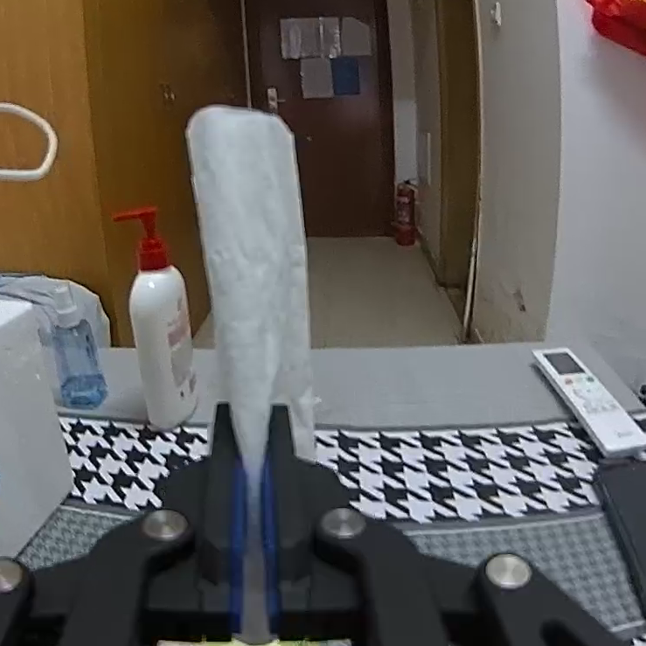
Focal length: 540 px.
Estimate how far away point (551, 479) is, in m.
0.36
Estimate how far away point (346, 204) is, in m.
3.94
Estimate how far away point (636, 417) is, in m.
0.40
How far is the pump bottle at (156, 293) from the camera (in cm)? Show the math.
Physical size ~ 20.2 cm
Edges: (145, 207), (174, 428)
Size in pixels = sqrt((174 - 145)**2 + (428 - 207)**2) = 223 px
Depth = focal length * physical size / size in pixels = 540 * 20.2 / 223 = 48.9 cm
